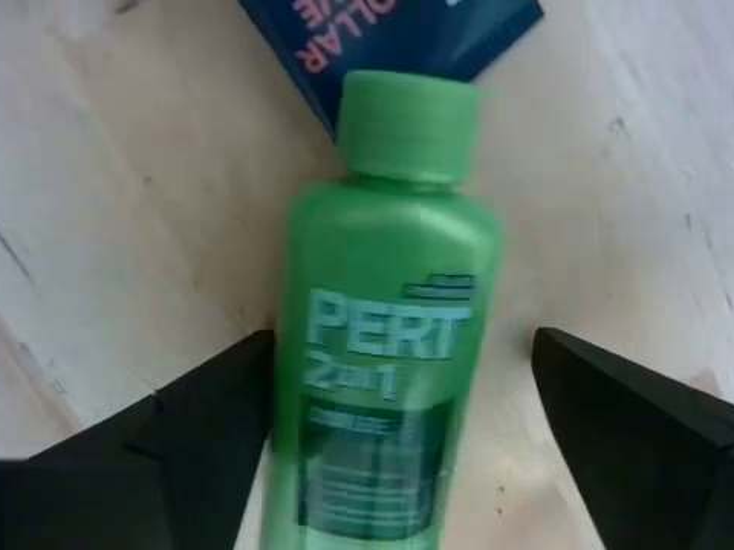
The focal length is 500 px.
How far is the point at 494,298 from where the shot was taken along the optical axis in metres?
0.109

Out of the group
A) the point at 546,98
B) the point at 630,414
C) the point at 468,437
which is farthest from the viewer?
the point at 468,437

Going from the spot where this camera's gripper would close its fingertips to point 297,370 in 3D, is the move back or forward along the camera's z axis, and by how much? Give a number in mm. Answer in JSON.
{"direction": "back", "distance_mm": 24}

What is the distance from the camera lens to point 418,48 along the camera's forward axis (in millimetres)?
88

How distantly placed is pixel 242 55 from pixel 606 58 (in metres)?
0.070

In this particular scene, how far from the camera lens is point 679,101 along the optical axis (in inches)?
3.85

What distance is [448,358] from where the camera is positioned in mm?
83

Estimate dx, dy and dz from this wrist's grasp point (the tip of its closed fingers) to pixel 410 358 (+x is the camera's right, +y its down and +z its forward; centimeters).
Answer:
(-0.4, -0.5, -2.9)

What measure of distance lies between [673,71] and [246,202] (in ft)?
0.289

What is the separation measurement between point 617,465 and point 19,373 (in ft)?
0.398

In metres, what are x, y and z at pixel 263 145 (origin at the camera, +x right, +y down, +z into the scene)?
(-0.020, -0.025, 0.098)

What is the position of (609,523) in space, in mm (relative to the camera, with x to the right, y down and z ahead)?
(40, 41, 82)

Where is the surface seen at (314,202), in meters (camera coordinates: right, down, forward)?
(-0.008, -0.012, 0.080)

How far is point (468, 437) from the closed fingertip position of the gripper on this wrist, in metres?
0.027

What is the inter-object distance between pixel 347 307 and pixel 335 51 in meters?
0.045

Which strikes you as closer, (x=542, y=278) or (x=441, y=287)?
(x=441, y=287)

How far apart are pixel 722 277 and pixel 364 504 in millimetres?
91

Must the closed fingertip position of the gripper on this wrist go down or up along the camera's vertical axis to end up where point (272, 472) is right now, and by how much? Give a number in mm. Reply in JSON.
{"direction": "down", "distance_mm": 20}

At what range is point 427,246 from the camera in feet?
0.251

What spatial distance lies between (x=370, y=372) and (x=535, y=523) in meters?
0.080

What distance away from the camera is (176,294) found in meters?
0.106

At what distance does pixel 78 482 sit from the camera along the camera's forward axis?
44 millimetres

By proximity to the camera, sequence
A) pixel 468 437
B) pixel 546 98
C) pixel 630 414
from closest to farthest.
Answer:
pixel 630 414
pixel 546 98
pixel 468 437

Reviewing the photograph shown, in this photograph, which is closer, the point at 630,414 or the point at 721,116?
the point at 630,414

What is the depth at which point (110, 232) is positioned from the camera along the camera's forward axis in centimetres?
10.2

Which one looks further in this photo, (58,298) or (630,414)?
(58,298)

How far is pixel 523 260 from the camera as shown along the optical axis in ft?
0.350
